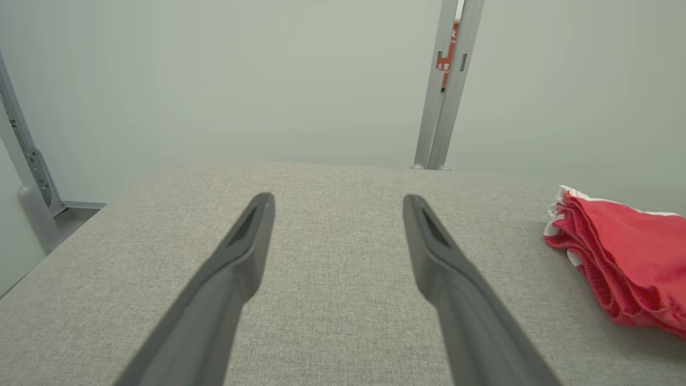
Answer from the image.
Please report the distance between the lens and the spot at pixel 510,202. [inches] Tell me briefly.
Somewhere near 15.7 inches.
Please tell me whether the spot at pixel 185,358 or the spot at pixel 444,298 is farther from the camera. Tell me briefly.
The spot at pixel 444,298, I'd say.
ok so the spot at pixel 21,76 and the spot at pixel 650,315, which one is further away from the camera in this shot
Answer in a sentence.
It would be the spot at pixel 21,76.
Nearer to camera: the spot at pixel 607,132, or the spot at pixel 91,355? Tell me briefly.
The spot at pixel 91,355, I think.
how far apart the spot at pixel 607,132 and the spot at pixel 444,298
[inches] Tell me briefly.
Best guess: 36.5 inches.
